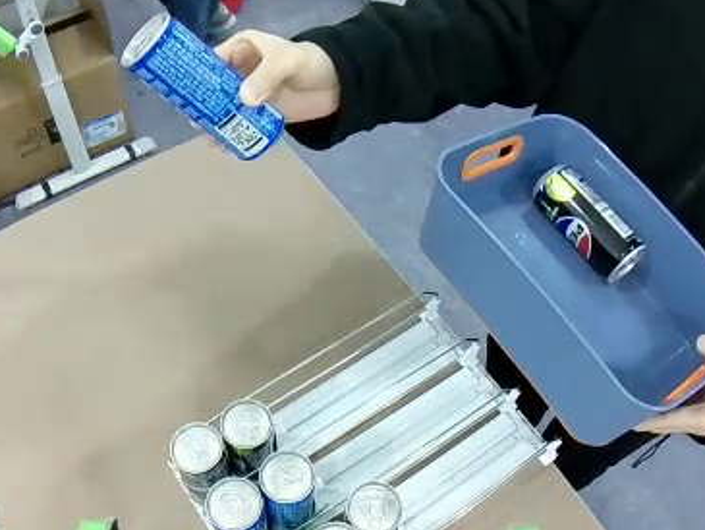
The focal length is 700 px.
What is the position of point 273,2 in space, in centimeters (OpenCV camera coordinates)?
(-30.3, -106.8, 267.7)

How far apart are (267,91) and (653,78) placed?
0.37 m

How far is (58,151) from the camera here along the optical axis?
6.780ft

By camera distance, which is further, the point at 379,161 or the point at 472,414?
the point at 379,161

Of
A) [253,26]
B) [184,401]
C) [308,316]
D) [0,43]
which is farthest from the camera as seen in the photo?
[253,26]

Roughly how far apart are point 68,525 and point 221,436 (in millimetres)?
238

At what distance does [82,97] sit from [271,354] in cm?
148.9

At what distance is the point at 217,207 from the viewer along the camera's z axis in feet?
3.16

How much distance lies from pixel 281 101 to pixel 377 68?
0.10m

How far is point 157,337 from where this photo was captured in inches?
33.05

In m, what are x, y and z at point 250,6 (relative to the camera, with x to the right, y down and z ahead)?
(-0.393, -1.047, 2.654)

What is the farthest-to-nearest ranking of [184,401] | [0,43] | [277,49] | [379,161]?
[379,161] → [184,401] → [277,49] → [0,43]

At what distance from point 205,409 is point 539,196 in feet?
1.46

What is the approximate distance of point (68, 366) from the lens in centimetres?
80.9

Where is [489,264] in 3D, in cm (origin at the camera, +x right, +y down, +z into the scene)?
(11.6, -0.2, 57.9)

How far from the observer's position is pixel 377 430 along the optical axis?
78.0cm

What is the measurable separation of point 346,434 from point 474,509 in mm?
170

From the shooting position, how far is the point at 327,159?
2.24m

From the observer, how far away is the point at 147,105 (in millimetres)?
2324

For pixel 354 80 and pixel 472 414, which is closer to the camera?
pixel 354 80

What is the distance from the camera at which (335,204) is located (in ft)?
3.21

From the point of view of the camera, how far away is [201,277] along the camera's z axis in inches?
35.16

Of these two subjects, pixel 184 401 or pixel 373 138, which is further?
pixel 373 138
